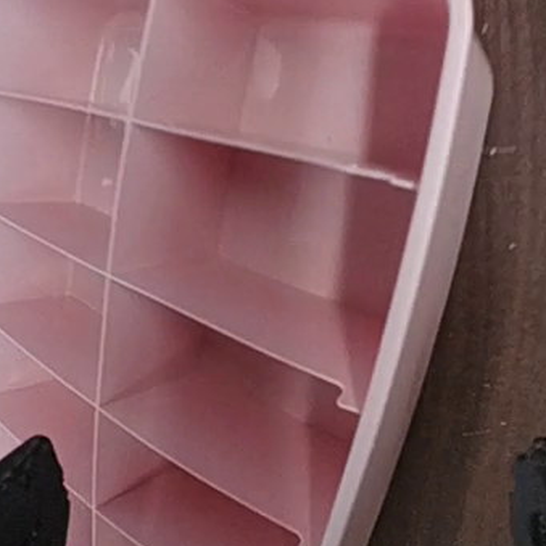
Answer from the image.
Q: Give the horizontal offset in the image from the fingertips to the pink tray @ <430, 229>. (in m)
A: Right: 0.031 m
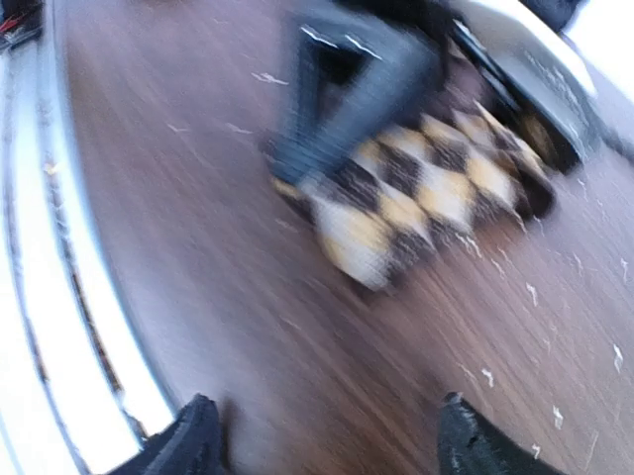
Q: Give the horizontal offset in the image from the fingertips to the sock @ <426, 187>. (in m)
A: Right: 0.048 m
